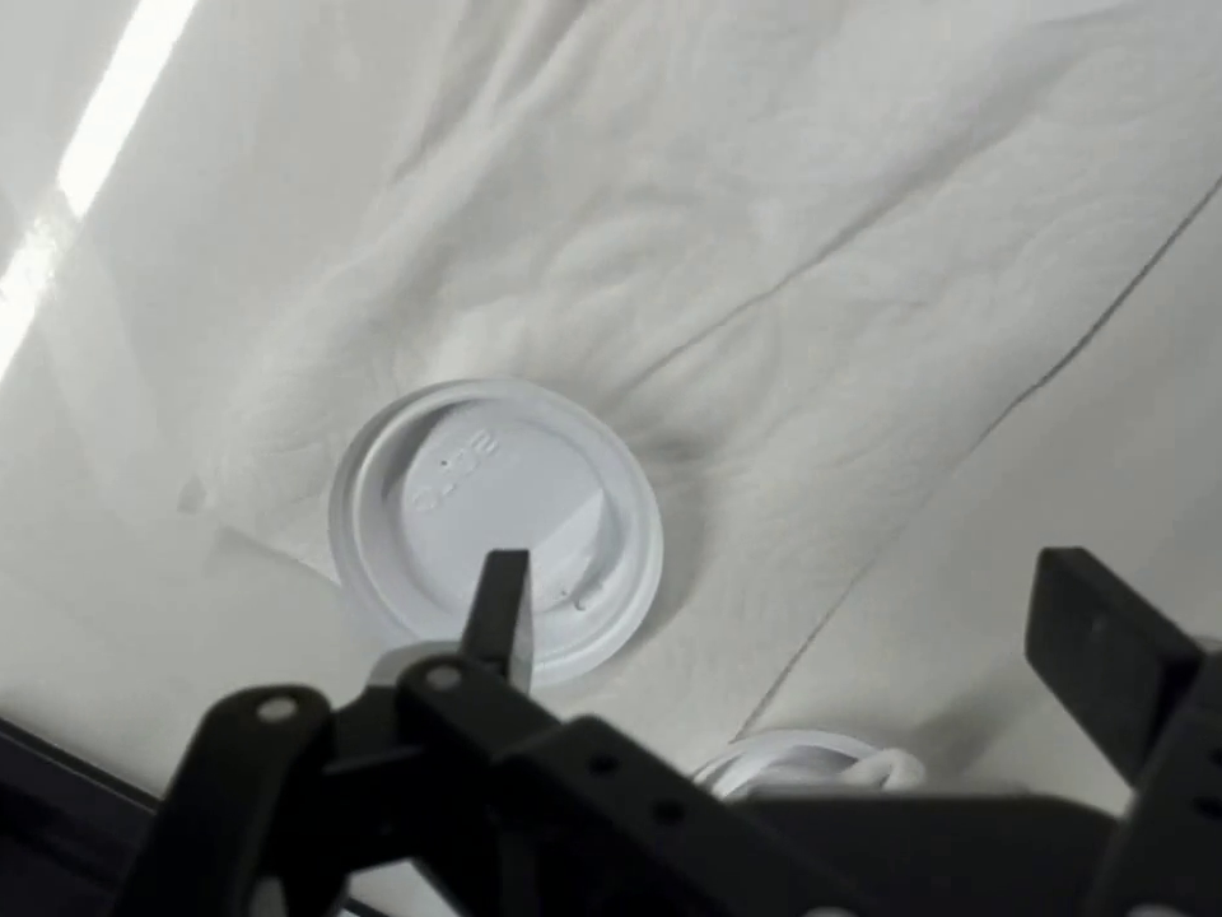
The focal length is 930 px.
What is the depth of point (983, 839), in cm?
9.0
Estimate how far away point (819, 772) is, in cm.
28.6
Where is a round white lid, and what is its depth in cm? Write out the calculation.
Position in the image: (489, 497)
Opposite edges: (334, 482), (661, 571)
Apparent size = sqrt((661 - 334)^2 + (571 - 482)^2) = 339 px
True size ≈ 10.0 cm
Depth = focal length * true size / apparent size = 930 * 10.0 / 339 = 27.4 cm
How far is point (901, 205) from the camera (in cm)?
22.9
